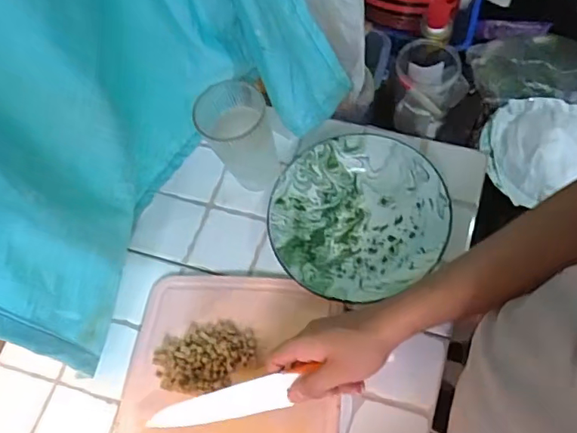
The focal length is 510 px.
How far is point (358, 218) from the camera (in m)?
0.603
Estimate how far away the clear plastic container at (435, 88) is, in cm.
84.0
